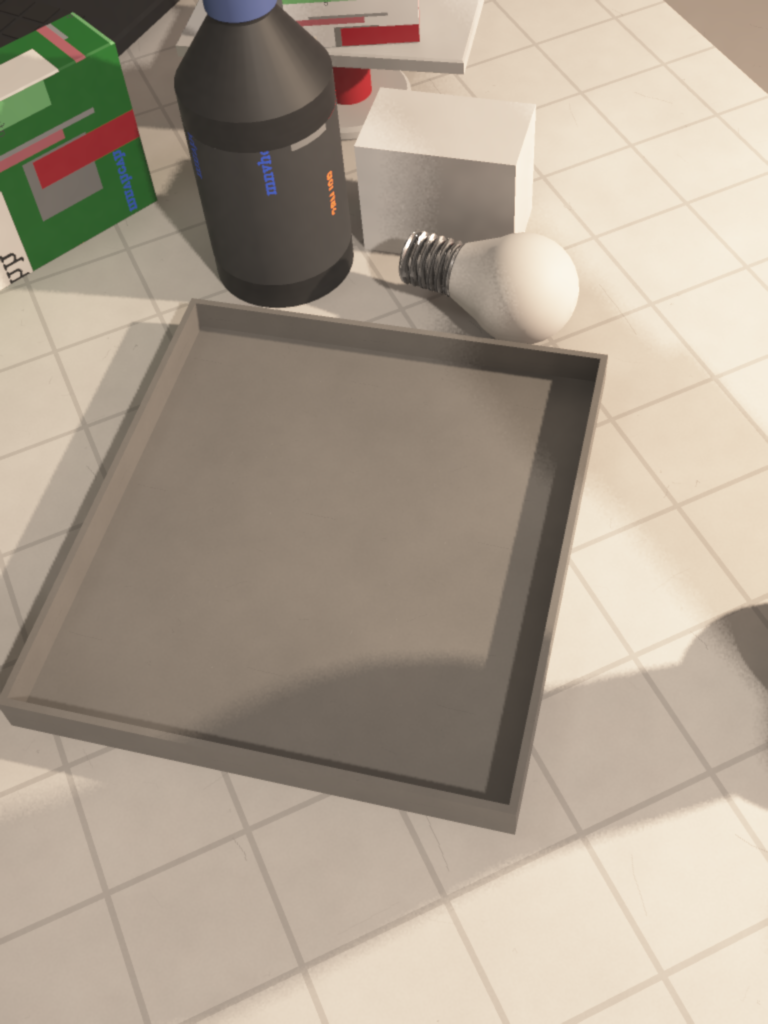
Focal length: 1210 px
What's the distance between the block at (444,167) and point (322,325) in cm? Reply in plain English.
Straight line: 9.0 cm.
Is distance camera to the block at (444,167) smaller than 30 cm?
no
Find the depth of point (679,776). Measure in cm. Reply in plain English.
Roughly 43.0 cm from the viewpoint.
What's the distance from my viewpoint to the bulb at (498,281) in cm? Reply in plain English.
Somewhere near 52.3 cm.
